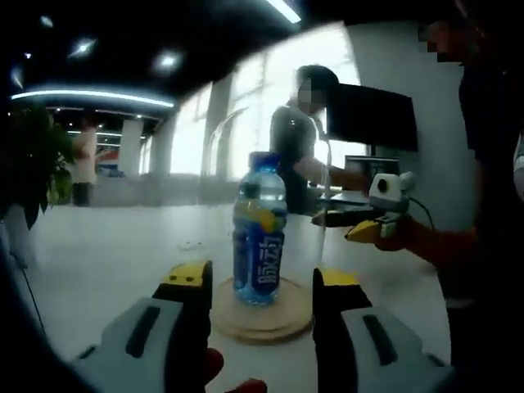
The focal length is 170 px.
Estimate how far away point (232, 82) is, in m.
2.272
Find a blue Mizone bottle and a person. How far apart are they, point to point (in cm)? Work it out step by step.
Blue Mizone bottle: pixel (259, 238), depth ≈ 19.5 cm
Person: pixel (307, 139), depth ≈ 19.6 cm
Difference across the image ≈ 12.9 cm
Depth difference = 19.6 - 19.5 = 0.1 cm
Total distance = √(difference across the image² + depth difference²) = √(12.9² + 0.1²) = 12.9 cm
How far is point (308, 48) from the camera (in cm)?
140.3
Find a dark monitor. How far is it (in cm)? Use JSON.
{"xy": [372, 115], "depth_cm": 80.0}
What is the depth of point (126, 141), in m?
3.597
